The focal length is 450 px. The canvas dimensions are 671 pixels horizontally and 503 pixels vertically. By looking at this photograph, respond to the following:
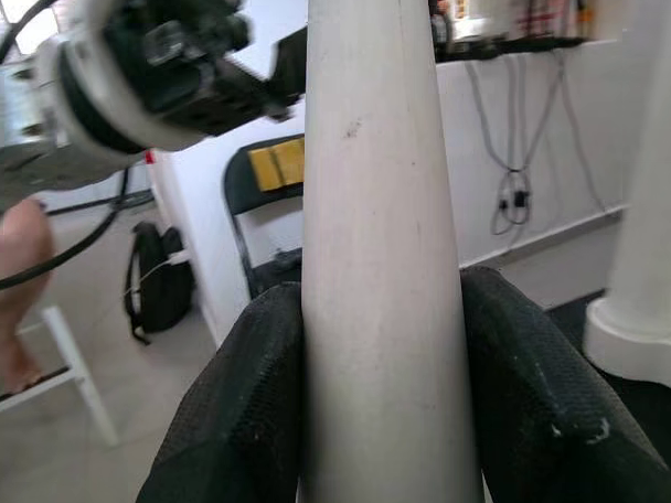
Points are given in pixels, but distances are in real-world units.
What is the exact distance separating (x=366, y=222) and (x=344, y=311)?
0.64 inches

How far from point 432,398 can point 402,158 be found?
0.140 ft

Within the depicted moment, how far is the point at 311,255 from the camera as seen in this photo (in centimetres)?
8.4

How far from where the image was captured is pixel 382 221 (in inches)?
3.10

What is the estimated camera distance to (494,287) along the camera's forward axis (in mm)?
80

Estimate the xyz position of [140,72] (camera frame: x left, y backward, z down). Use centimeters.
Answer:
(6.9, -15.8, -6.4)

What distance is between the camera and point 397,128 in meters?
0.084

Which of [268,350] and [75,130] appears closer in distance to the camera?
[268,350]

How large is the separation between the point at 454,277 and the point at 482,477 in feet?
0.114

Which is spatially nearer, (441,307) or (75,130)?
(441,307)

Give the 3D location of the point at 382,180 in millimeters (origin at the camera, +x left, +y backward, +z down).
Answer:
(-9, -81, -13)

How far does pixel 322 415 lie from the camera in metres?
0.074

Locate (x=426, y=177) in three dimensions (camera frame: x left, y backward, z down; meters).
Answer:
(-0.017, -0.083, -0.014)

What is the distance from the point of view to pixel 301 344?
0.257 ft

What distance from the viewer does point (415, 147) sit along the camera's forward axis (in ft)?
0.275

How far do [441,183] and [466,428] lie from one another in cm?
4.4

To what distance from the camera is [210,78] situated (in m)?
0.154

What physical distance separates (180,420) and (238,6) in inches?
5.91

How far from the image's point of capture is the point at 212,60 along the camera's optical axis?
15.2cm

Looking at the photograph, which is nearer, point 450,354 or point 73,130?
point 450,354

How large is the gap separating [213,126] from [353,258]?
13.1 cm
